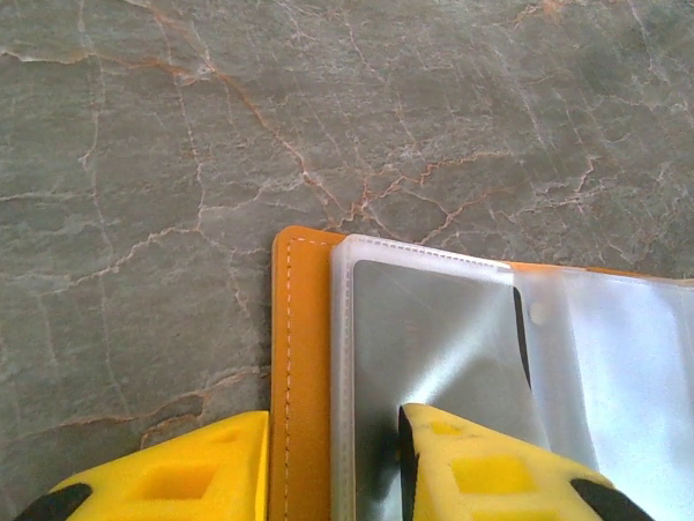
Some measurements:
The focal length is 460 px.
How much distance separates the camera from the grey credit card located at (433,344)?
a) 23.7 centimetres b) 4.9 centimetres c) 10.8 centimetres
c) 10.8 centimetres
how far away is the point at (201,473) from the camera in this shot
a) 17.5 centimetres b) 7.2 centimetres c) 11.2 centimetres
b) 7.2 centimetres
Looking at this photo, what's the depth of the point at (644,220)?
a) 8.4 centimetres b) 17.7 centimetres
b) 17.7 centimetres
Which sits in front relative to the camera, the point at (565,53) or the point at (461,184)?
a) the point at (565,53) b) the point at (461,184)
b) the point at (461,184)
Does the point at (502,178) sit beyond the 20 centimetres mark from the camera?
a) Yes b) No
b) No
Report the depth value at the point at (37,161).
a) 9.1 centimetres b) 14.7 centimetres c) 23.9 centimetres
a) 9.1 centimetres
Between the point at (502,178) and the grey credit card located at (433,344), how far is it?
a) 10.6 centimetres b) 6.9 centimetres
b) 6.9 centimetres
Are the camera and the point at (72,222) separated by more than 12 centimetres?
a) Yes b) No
b) No
